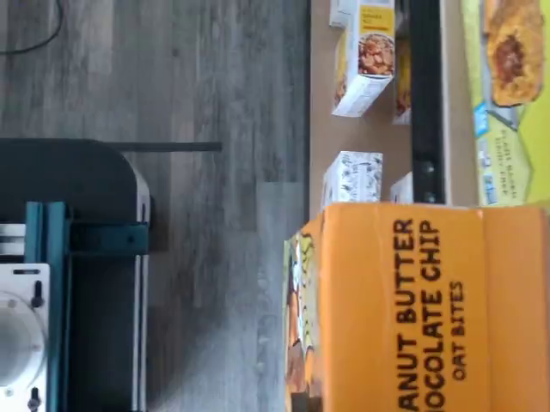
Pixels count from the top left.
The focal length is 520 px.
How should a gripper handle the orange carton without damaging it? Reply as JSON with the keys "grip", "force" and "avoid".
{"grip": "hold it by two opposite flat sides", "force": "gentle but firm", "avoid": "squeezing hard enough to crush the carton"}

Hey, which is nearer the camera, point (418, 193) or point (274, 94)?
point (418, 193)

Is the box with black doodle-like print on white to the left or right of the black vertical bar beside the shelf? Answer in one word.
Left

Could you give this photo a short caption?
Orange snack box above a grey wood-look floor

